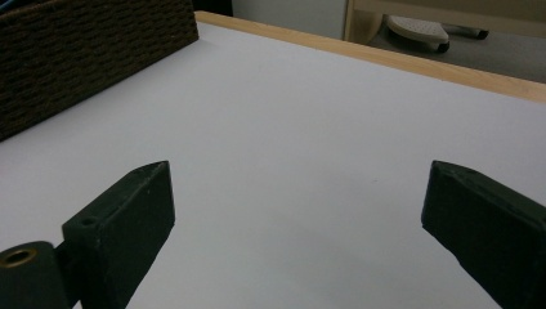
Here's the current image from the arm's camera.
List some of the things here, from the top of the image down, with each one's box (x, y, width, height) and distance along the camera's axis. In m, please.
- brown woven basket: [0, 0, 198, 142]; 0.353 m
- office chair base: [386, 15, 63, 29]; 1.604 m

